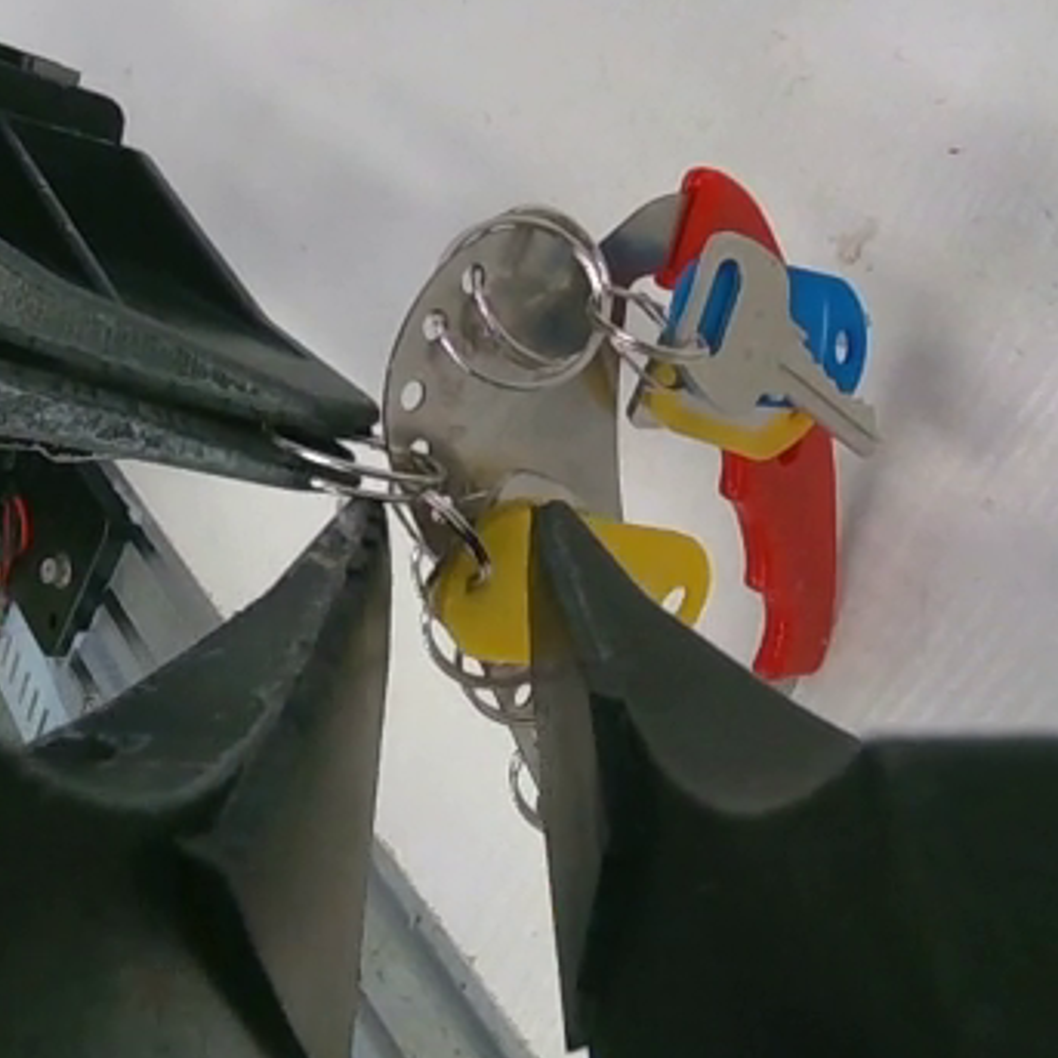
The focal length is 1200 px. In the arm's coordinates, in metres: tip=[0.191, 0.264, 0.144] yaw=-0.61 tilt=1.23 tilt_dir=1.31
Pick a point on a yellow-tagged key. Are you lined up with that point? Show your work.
Yellow-tagged key: pixel (482, 615)
Where the gripper would land if it went straight down: (487, 529)
Offset right in the picture ≈ -0.002 m
Offset up in the picture ≈ -0.011 m
Picture right, in the arm's axes = (cos(yaw), sin(yaw)) = (cos(-0.61), sin(-0.61)) = (0.820, -0.573)
Picture up, in the arm's axes = (-sin(yaw), cos(yaw)) = (0.573, 0.820)
Move = offset right × picture right + offset up × picture up = -0.002 × (0.820, -0.573) + (-0.011) × (0.573, 0.820) = (-0.008, -0.008) m
Goal = tip + move = (0.191, 0.264) + (-0.008, -0.008) = (0.183, 0.256) m
Distance to move = √((-0.008)² + (-0.008)²) = 0.011 m
Lined up (within 0.02 m)? 0.011 < 0.02, so yes
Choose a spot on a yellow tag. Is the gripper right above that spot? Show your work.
Yellow tag: pixel (757, 439)
Where the gripper would land if it went straight down: (487, 529)
Offset right in the picture ≈ 0.006 m
Offset up in the picture ≈ 0.018 m
Picture right, in the arm's axes = (cos(yaw), sin(yaw)) = (cos(-0.61), sin(-0.61)) = (0.820, -0.573)
Picture up, in the arm's axes = (-sin(yaw), cos(yaw)) = (0.573, 0.820)
Move = offset right × picture right + offset up × picture up = 0.006 × (0.820, -0.573) + 0.018 × (0.573, 0.820) = (0.015, 0.011) m
Goal = tip + move = (0.191, 0.264) + (0.015, 0.011) = (0.206, 0.275) m
Distance to move = √(0.015² + 0.011²) = 0.019 m
Lined up (within 0.02 m)? 0.019 < 0.02, so yes
